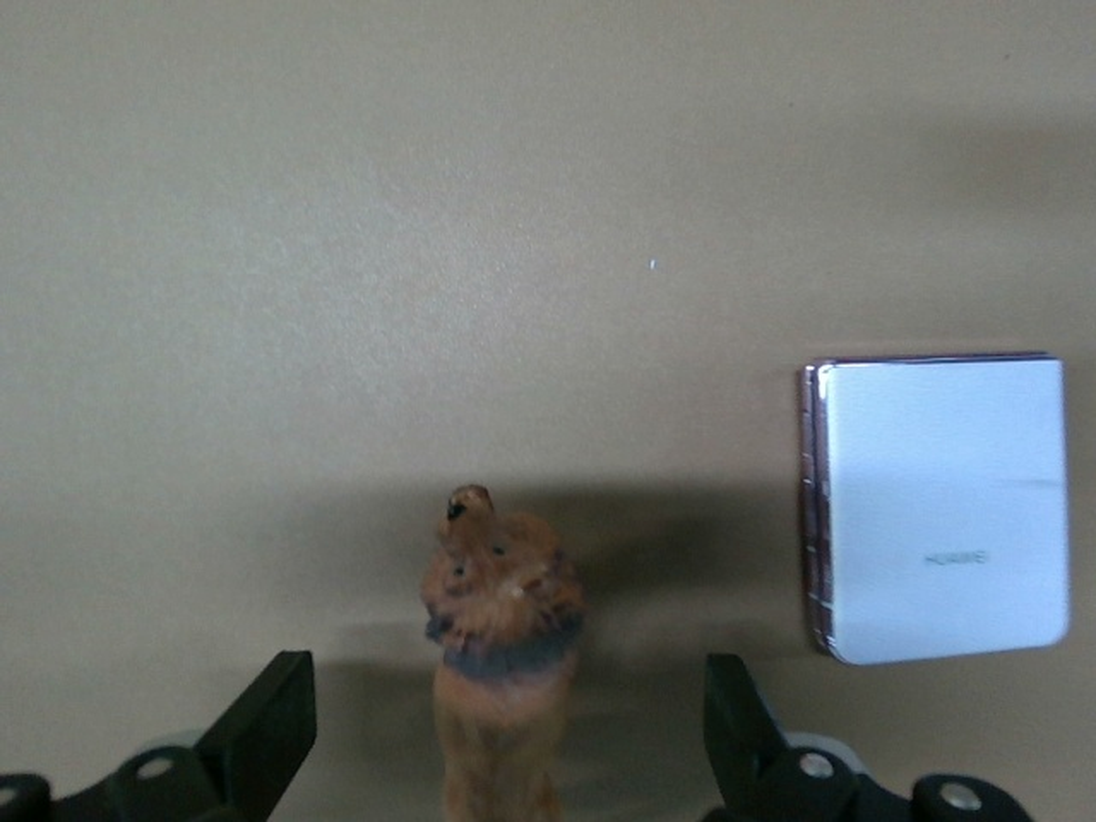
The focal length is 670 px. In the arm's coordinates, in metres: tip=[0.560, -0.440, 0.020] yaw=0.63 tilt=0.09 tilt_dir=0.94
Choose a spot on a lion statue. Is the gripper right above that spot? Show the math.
Lion statue: pixel (499, 643)
Going straight down, the gripper lands at: (511, 669)
Offset right in the picture: about -0.002 m
Offset up in the picture: about 0.020 m
Picture right, in the arm's axes = (cos(yaw), sin(yaw)) = (cos(0.63), sin(0.63)) = (0.808, 0.589)
Picture up, in the arm's axes = (-sin(yaw), cos(yaw)) = (-0.589, 0.808)
Move = offset right * picture right + offset up * picture up = -0.002 * (0.808, 0.589) + 0.020 * (-0.589, 0.808) = (-0.013, 0.015) m
Target = tip + move = (0.560, -0.440) + (-0.013, 0.015) = (0.547, -0.425) m
Distance to move = sqrt((-0.013)^2 + 0.015^2) = 0.01985 m
Lined up (within 0.02 m)? 0.01985 < 0.02, so yes
